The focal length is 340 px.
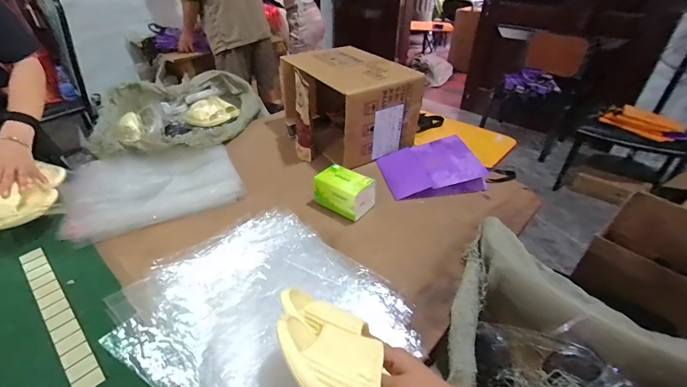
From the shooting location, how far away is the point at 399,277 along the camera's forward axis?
103.1cm

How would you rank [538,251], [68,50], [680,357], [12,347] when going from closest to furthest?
[680,357], [12,347], [538,251], [68,50]

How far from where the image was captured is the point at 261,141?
114.2cm

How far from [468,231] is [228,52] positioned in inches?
63.29

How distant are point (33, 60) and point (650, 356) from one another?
1333 millimetres

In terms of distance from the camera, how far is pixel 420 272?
98.7cm

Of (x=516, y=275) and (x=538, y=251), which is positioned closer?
(x=516, y=275)

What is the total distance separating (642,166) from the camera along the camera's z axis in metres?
2.051

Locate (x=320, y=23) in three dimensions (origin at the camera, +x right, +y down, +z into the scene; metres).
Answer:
(-0.146, -1.075, 2.127)

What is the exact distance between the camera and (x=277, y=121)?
1187 millimetres

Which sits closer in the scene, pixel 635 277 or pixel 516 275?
pixel 516 275

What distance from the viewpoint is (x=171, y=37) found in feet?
6.283

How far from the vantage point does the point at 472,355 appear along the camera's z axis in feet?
1.869

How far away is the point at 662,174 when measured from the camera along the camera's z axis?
2065 millimetres

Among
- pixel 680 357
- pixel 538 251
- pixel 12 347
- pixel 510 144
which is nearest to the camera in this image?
pixel 680 357

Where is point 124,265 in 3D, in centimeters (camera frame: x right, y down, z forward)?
(-45.3, 14.8, 69.4)

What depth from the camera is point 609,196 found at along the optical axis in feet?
5.670

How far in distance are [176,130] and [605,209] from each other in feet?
6.442

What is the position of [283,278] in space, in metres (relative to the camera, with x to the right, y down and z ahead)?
(-0.115, 0.164, 0.646)

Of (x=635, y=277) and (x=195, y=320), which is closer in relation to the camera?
(x=195, y=320)

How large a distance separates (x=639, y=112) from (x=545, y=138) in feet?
1.921

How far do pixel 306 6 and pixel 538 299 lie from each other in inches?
80.02

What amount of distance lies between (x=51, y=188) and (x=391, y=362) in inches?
32.18
